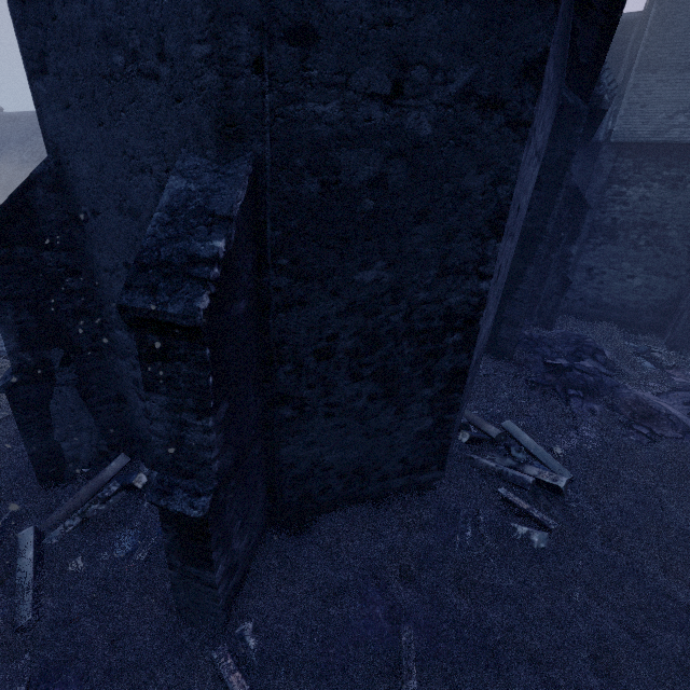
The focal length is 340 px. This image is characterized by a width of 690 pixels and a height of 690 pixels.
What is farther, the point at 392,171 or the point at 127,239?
the point at 127,239

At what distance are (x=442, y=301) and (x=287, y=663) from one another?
4429 mm

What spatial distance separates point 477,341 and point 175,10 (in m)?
4.75

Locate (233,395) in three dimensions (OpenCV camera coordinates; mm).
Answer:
(-1072, 482, 3314)

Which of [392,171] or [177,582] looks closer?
[392,171]

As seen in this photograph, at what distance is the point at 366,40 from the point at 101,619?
663 cm

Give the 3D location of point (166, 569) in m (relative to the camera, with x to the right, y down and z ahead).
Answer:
(-2.29, 2.89, 4.43)

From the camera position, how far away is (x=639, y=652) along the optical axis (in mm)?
4137

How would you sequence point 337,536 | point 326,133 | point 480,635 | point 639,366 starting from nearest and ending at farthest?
point 326,133
point 480,635
point 337,536
point 639,366

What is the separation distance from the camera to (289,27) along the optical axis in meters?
2.74

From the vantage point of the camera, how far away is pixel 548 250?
1267 cm

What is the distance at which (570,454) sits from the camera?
7105mm

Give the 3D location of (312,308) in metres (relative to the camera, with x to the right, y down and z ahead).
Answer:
(-0.37, -0.40, 3.84)

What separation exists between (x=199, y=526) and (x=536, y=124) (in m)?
6.01

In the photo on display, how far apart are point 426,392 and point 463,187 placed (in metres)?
2.73

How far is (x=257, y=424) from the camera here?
159 inches

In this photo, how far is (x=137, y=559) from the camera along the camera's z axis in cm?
479

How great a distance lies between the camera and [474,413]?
7918 mm

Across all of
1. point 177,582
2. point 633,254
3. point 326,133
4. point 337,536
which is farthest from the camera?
point 633,254

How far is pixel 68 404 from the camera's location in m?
5.16

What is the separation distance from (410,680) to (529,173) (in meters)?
7.01

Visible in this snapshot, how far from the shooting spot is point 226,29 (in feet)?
8.60

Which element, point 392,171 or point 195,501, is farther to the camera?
point 392,171
